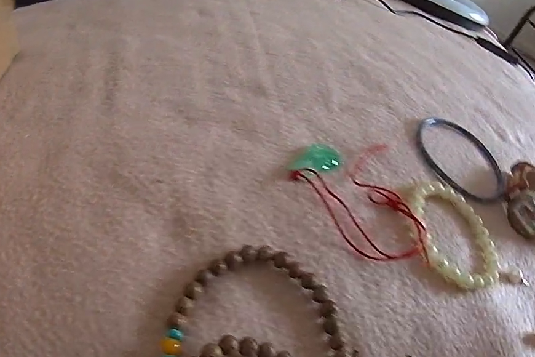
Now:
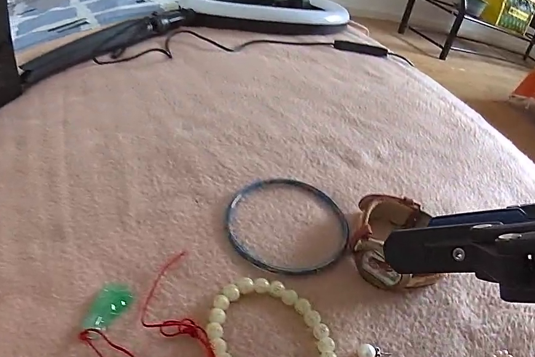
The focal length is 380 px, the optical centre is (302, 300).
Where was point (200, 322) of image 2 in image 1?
[405, 200]
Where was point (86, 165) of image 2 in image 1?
[282, 50]
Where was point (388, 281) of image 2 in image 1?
[530, 229]
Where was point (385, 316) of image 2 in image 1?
[525, 255]
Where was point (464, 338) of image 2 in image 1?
out of view
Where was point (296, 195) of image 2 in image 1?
[466, 141]
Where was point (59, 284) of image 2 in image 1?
[265, 128]
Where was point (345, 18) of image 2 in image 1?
[485, 20]
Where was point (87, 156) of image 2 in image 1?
[282, 44]
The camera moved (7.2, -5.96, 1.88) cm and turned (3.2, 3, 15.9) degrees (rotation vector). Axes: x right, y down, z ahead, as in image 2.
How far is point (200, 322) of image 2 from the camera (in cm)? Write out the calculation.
Match in image 1: (405, 200)
Lens distortion: too large to triangulate
Depth: about 16.9 cm
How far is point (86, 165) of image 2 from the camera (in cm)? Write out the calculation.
Match in image 1: (282, 50)
Lens distortion: too large to triangulate
Depth: about 21.0 cm
